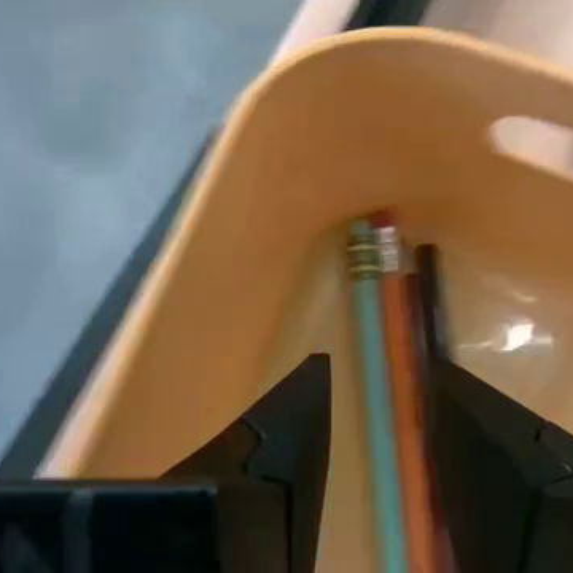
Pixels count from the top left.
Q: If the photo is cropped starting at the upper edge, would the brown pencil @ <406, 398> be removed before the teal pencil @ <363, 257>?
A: no
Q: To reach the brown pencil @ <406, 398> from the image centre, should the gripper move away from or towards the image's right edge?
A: towards
